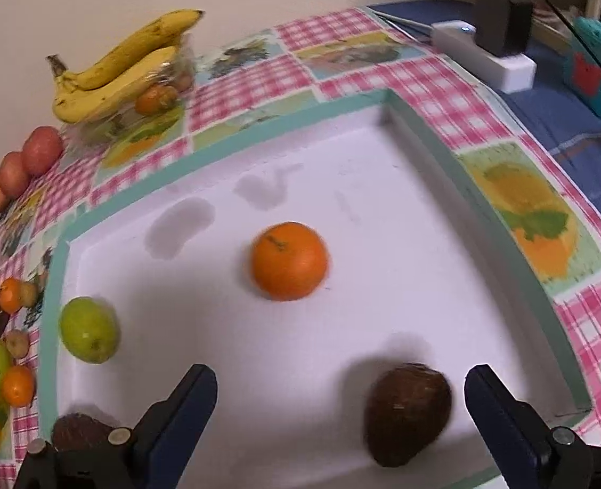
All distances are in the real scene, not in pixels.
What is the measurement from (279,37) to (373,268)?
379mm

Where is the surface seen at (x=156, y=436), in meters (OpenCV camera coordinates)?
(-0.038, 0.047, 0.067)

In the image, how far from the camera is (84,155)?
36.5 cm

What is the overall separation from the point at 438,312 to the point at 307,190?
0.370 ft

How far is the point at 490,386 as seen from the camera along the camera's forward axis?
0.255 ft

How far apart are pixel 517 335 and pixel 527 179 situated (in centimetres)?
11.2

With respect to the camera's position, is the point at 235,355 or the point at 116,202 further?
the point at 116,202

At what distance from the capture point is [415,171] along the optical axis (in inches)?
7.78

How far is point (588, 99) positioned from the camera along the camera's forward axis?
20.0 centimetres

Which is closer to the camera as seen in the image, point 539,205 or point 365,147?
point 539,205

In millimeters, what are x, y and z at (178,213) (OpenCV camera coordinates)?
(-92, -24, 233)

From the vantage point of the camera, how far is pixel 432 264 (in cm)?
16.1

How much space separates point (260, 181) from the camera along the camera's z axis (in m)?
0.227

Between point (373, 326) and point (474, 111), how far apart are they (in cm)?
19.2

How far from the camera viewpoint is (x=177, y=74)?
0.323 meters

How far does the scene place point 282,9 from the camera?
0.402 meters

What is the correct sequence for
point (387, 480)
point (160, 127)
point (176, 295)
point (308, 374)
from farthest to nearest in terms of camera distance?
1. point (160, 127)
2. point (176, 295)
3. point (308, 374)
4. point (387, 480)

